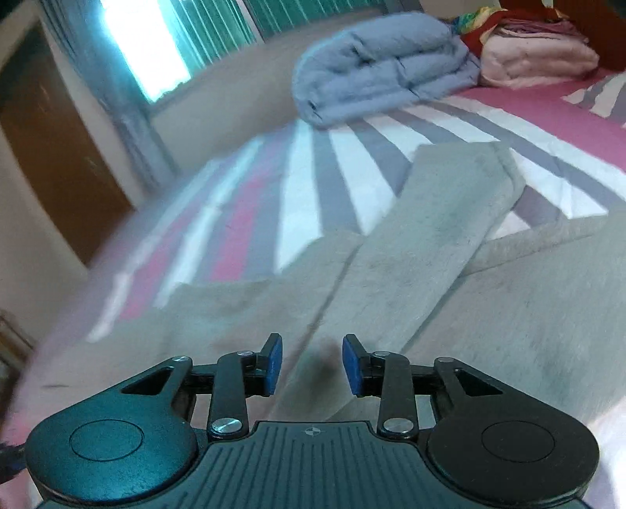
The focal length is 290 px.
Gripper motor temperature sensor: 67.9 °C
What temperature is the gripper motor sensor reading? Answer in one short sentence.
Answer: The gripper motor sensor reads 67.9 °C.
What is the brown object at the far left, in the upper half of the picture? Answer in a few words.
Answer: A wooden door
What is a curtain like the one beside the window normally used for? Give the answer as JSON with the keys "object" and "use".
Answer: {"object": "curtain", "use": "blocking light and giving privacy at a window"}
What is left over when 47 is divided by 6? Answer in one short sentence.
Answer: The remainder is 5.
farther from camera: point (x=374, y=453) or the rolled blue-grey duvet at (x=380, y=67)? Use a full sentence.
Answer: Given point (x=374, y=453) and the rolled blue-grey duvet at (x=380, y=67), the farther one from the lens is the rolled blue-grey duvet at (x=380, y=67).
Depth to point (x=287, y=198), please. (Unit: centimeters) Use a full sentence.
Answer: The z-distance from the camera to point (x=287, y=198) is 40.9 centimetres.
What distance is there between the rolled blue-grey duvet at (x=380, y=67) and the bedspread at (x=313, y=176), in centimeters? Use a full sentence.
Answer: A straight line from the rolled blue-grey duvet at (x=380, y=67) to the bedspread at (x=313, y=176) would be 44.1 centimetres long.
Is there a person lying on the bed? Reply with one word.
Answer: No
Of point (x=76, y=270) and the bedspread at (x=313, y=176), which is a longer way from the camera? Use a full sentence.
Answer: Of point (x=76, y=270) and the bedspread at (x=313, y=176), the more remote from the camera is point (x=76, y=270).
